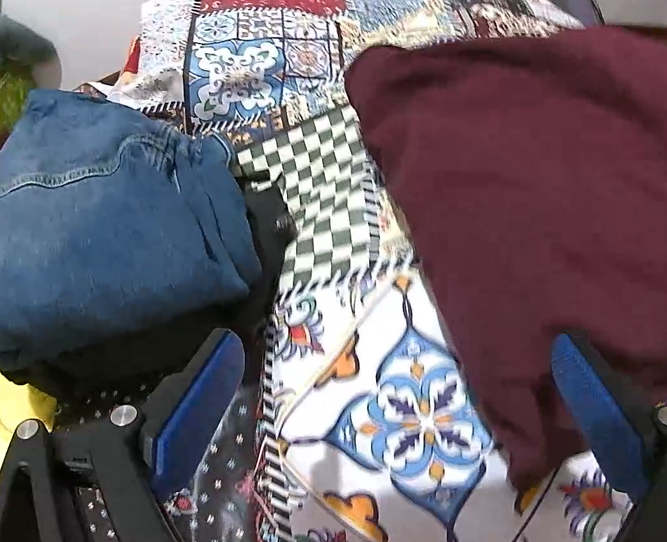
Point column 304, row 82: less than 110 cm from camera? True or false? True
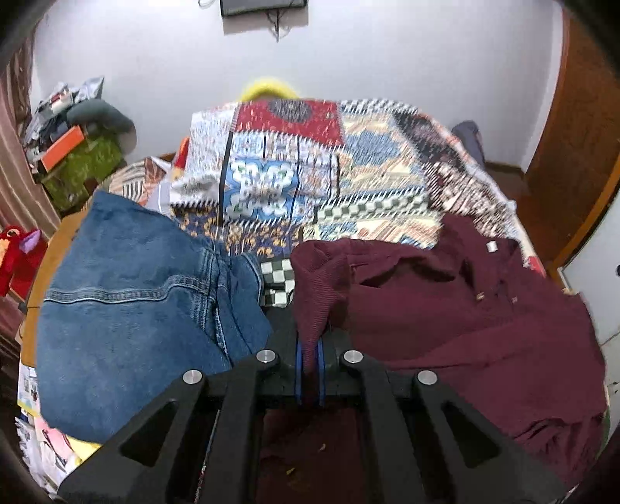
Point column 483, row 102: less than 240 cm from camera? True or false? True
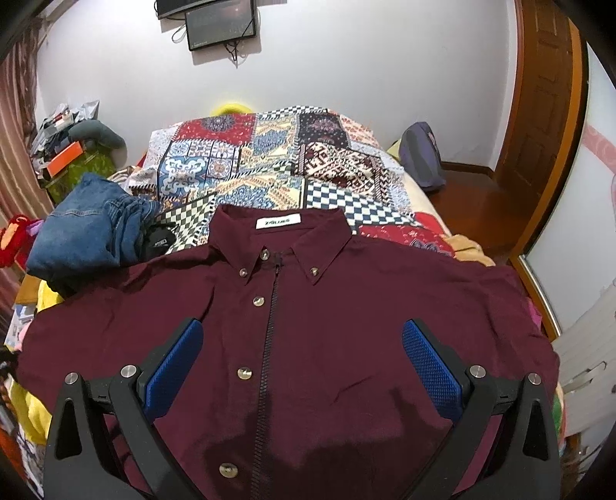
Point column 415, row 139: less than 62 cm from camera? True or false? False
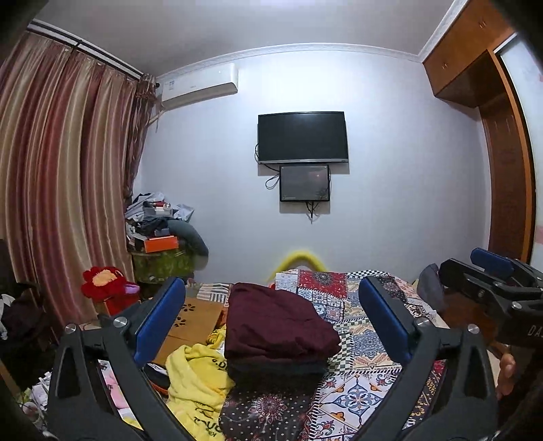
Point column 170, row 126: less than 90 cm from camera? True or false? False
